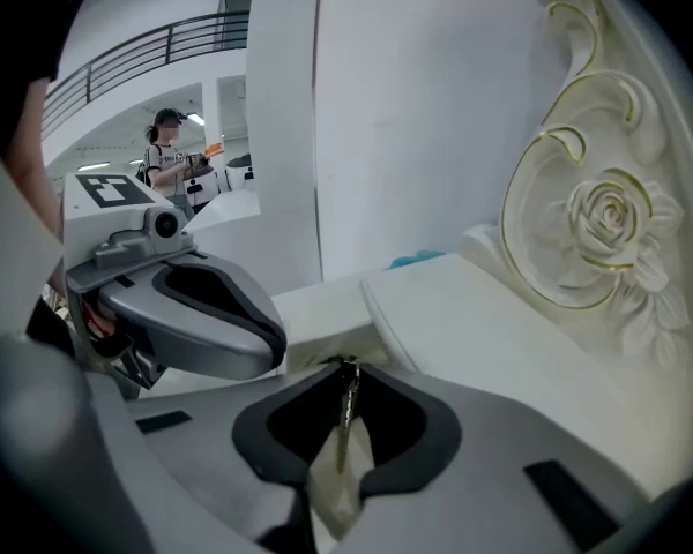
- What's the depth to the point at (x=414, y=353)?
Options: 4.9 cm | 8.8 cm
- 8.8 cm
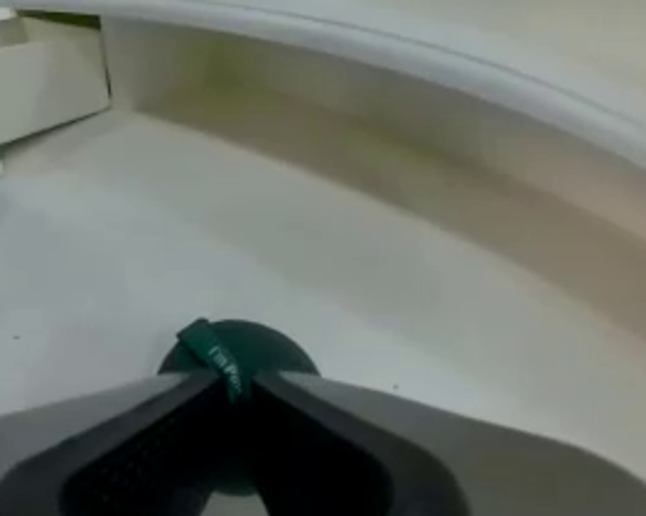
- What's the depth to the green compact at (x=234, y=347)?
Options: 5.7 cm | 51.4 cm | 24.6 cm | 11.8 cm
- 11.8 cm
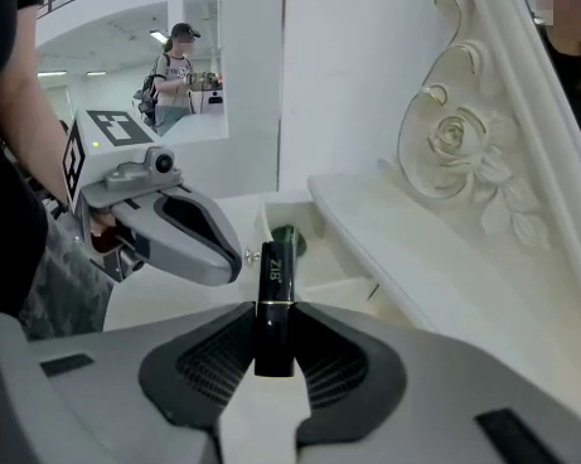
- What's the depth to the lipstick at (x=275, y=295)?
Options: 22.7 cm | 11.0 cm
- 11.0 cm
